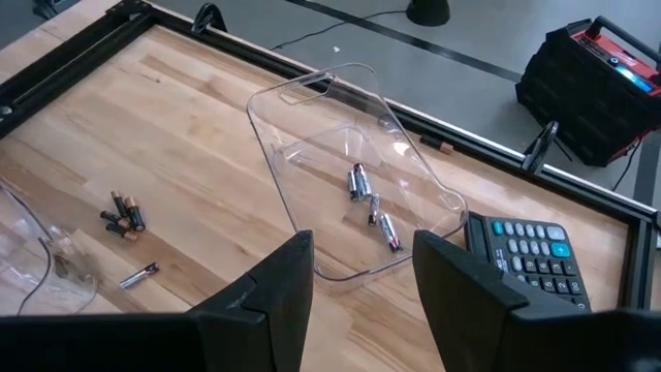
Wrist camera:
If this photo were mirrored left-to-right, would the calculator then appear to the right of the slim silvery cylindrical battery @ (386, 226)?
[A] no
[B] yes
[A] no
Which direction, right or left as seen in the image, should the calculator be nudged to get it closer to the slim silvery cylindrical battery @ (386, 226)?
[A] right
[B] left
[B] left
